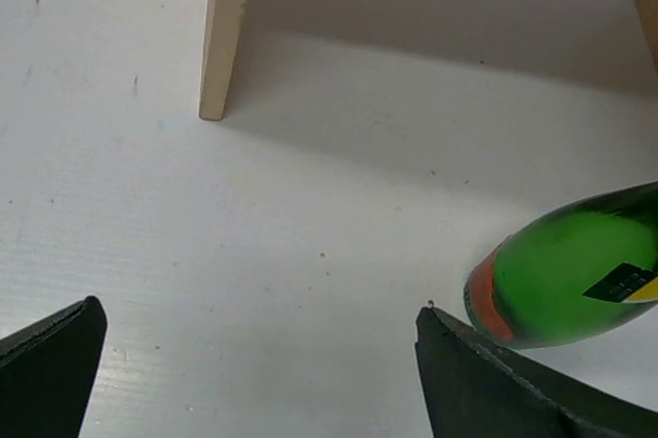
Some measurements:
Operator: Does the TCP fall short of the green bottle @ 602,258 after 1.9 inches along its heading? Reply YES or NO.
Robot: YES.
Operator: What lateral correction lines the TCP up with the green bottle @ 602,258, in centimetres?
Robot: right by 14.9
